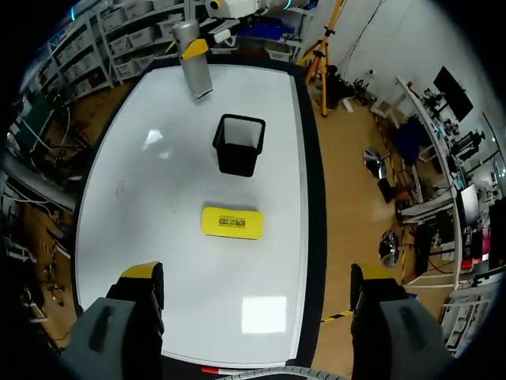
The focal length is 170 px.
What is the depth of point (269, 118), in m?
0.41
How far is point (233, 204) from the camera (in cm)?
32.4
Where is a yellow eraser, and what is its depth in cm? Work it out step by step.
Pixel: (220, 222)
Opposite edges: (202, 220), (262, 226)
Size in the image = sqrt((262 - 202)^2 + (226 - 220)^2) = 60 px
Actual size: about 10.6 cm
Distance = focal length * actual size / size in the image = 170 * 10.6 / 60 = 30.0 cm
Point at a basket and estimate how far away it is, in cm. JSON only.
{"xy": [238, 142], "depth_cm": 34.0}
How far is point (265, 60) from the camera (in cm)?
52.0
